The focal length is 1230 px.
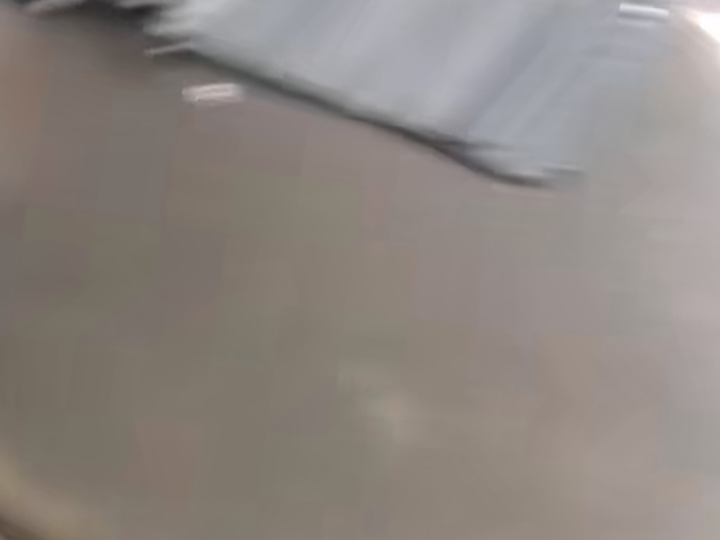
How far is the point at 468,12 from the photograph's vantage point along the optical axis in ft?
3.52

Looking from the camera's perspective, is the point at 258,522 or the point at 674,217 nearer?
the point at 258,522

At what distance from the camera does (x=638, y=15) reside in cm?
103.3

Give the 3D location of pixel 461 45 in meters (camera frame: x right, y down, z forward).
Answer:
(0.087, -0.192, 1.045)

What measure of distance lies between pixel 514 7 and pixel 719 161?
0.22 m

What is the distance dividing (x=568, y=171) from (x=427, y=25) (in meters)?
0.19

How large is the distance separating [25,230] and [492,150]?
1.395ft

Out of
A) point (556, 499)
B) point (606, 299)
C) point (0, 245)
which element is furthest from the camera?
point (0, 245)

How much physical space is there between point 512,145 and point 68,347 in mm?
426

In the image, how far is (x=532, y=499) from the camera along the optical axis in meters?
0.78

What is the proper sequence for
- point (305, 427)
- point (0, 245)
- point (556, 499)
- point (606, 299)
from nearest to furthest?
point (556, 499) → point (305, 427) → point (606, 299) → point (0, 245)

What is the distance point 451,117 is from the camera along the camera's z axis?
1003mm

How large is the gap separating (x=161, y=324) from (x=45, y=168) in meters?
0.18

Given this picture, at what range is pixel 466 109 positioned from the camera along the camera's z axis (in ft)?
3.30

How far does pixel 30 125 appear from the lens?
1116mm

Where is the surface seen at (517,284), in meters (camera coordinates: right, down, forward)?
(0.126, 0.012, 0.974)

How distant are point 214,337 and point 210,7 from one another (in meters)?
0.29

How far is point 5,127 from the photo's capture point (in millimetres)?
1109

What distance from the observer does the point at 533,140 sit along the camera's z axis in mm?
1007

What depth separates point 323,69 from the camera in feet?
3.42

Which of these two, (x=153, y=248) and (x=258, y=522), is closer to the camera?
(x=258, y=522)

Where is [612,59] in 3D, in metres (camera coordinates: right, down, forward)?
(0.214, -0.178, 1.028)

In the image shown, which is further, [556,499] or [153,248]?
[153,248]
